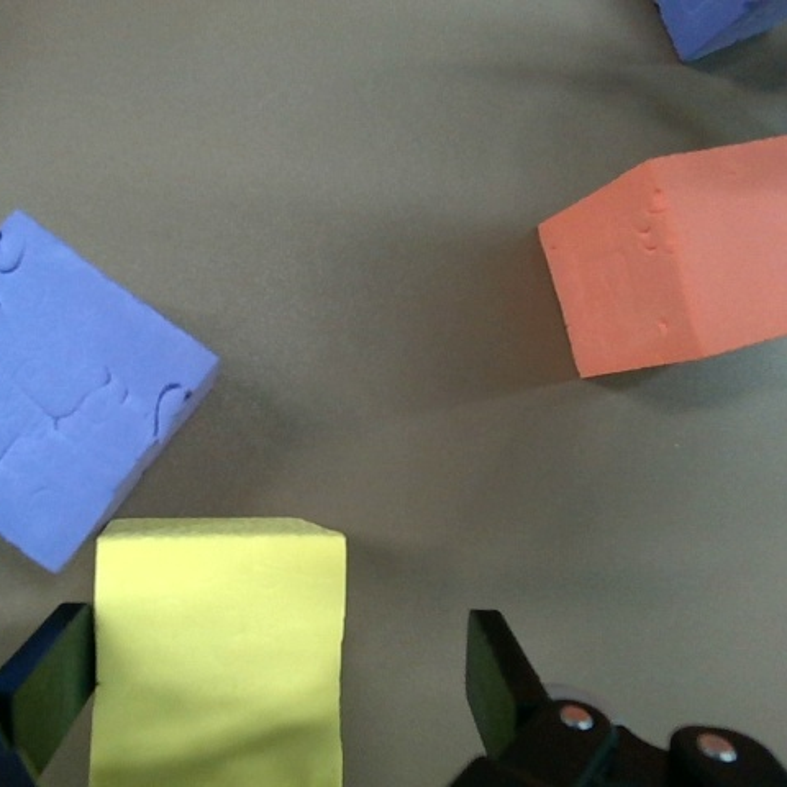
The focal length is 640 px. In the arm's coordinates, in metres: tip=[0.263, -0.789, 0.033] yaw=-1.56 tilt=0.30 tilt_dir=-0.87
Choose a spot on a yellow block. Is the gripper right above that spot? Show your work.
Yellow block: pixel (220, 614)
Where the gripper would land: (281, 641)
Gap right in the image ≈ -0.017 m
Gap up in the image ≈ 0.011 m
Image right, in the arm's axes = (cos(yaw), sin(yaw)) = (cos(-1.56), sin(-1.56)) = (0.011, -1.000)
Image up, in the arm's axes = (-sin(yaw), cos(yaw)) = (1.000, 0.011)
Move = gap right × image right + gap up × image up = -0.017 × (0.011, -1.000) + 0.011 × (1.000, 0.011) = (0.011, 0.017) m
Target = tip + move = (0.263, -0.789) + (0.011, 0.017) = (0.274, -0.772) m
Length of the move = √(0.011² + 0.017²) = 0.02025 m
Lined up (within 0.02 m)? 0.02025 ≥ 0.02, so no
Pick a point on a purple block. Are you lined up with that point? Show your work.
Purple block: pixel (700, 25)
Where the gripper would land: (281, 641)
Gap right in the image ≈ 0.178 m
Gap up in the image ≈ 0.219 m
Image right, in the arm's axes = (cos(yaw), sin(yaw)) = (cos(-1.56), sin(-1.56)) = (0.011, -1.000)
Image up, in the arm's axes = (-sin(yaw), cos(yaw)) = (1.000, 0.011)
Move = gap right × image right + gap up × image up = 0.178 × (0.011, -1.000) + 0.219 × (1.000, 0.011) = (0.221, -0.176) m
Target = tip + move = (0.263, -0.789) + (0.221, -0.176) = (0.484, -0.965) m
Length of the move = √(0.221² + (-0.176)²) = 0.283 m
Lined up (within 0.02 m)? 0.283 ≥ 0.02, so no
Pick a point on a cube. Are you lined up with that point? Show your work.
Cube: pixel (697, 258)
Where the gripper would land: (281, 641)
Gap right in the image ≈ 0.123 m
Gap up in the image ≈ 0.104 m
Image right, in the arm's axes = (cos(yaw), sin(yaw)) = (cos(-1.56), sin(-1.56)) = (0.011, -1.000)
Image up, in the arm's axes = (-sin(yaw), cos(yaw)) = (1.000, 0.011)
Move = gap right × image right + gap up × image up = 0.123 × (0.011, -1.000) + 0.104 × (1.000, 0.011) = (0.105, -0.122) m
Target = tip + move = (0.263, -0.789) + (0.105, -0.122) = (0.368, -0.911) m
Length of the move = √(0.105² + (-0.122)²) = 0.161 m
Lined up (within 0.02 m)? 0.161 ≥ 0.02, so no
